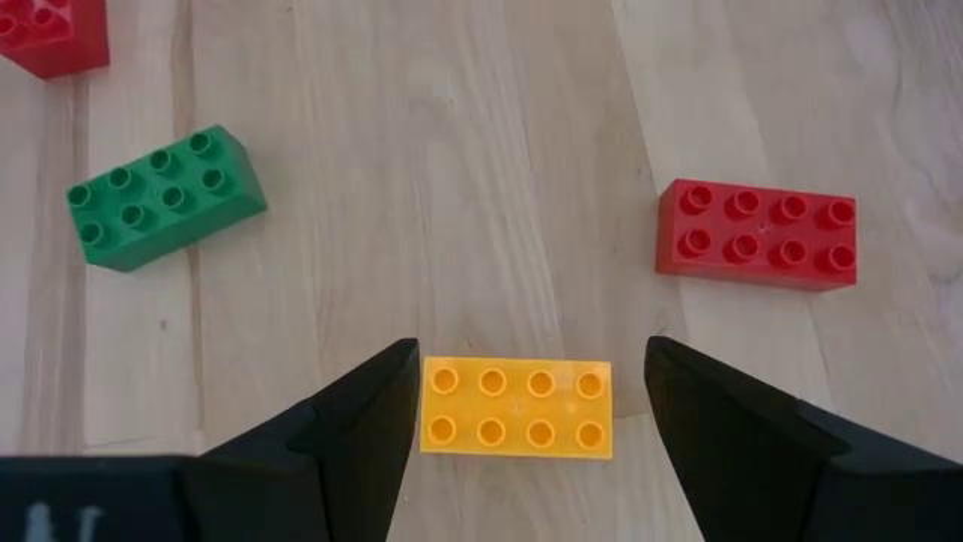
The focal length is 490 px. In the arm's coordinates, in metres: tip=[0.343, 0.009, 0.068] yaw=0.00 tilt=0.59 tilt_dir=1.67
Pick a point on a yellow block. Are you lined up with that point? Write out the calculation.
Yellow block: at (506, 407)
Where the gripper would land: (524, 366)
Gap right in the image ≈ -0.006 m
Gap up in the image ≈ -0.013 m
Image right, in the arm's axes = (cos(yaw), sin(yaw)) = (cos(0.00), sin(0.00)) = (1.000, 0.000)
Image up, in the arm's axes = (-sin(yaw), cos(yaw)) = (0.000, 1.000)
Move = gap right × image right + gap up × image up = -0.006 × (1.000, 0.000) + (-0.013) × (0.000, 1.000) = (-0.006, -0.013) m
Target = tip + move = (0.343, 0.009) + (-0.006, -0.013) = (0.337, -0.004) m
Distance to move = √((-0.006)² + (-0.013)²) = 0.014 m
Lined up (within 0.02 m)? 0.014 < 0.02, so yes
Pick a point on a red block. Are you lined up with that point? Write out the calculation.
Red block: at (747, 234)
Where the gripper would land: (524, 366)
Gap right in the image ≈ 0.077 m
Gap up in the image ≈ 0.044 m
Image right, in the arm's axes = (cos(yaw), sin(yaw)) = (cos(0.00), sin(0.00)) = (1.000, 0.000)
Image up, in the arm's axes = (-sin(yaw), cos(yaw)) = (0.000, 1.000)
Move = gap right × image right + gap up × image up = 0.077 × (1.000, 0.000) + 0.044 × (0.000, 1.000) = (0.077, 0.044) m
Target = tip + move = (0.343, 0.009) + (0.077, 0.044) = (0.420, 0.053) m
Distance to move = √(0.077² + 0.044²) = 0.089 m
Lined up (within 0.02 m)? 0.089 ≥ 0.02, so no
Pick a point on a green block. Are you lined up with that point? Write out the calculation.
Green block: at (185, 190)
Where the gripper would land: (524, 366)
Gap right in the image ≈ -0.123 m
Gap up in the image ≈ 0.063 m
Image right, in the arm's axes = (cos(yaw), sin(yaw)) = (cos(0.00), sin(0.00)) = (1.000, 0.000)
Image up, in the arm's axes = (-sin(yaw), cos(yaw)) = (0.000, 1.000)
Move = gap right × image right + gap up × image up = -0.123 × (1.000, 0.000) + 0.063 × (0.000, 1.000) = (-0.123, 0.063) m
Target = tip + move = (0.343, 0.009) + (-0.123, 0.063) = (0.220, 0.072) m
Distance to move = √((-0.123)² + 0.063²) = 0.138 m
Lined up (within 0.02 m)? 0.138 ≥ 0.02, so no
